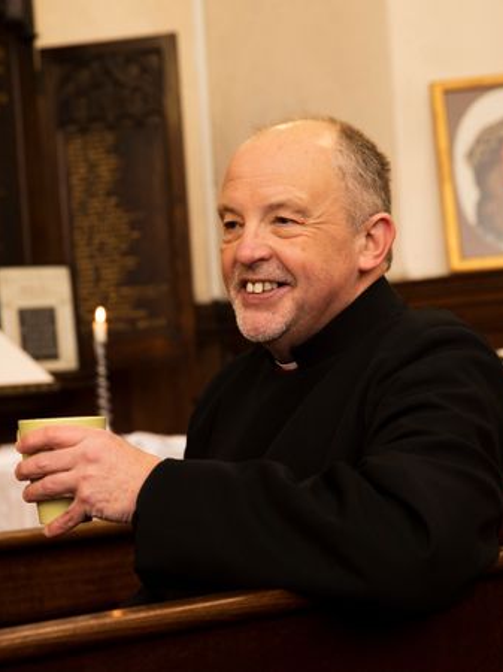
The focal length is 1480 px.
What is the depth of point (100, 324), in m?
5.365
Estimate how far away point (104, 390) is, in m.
5.400
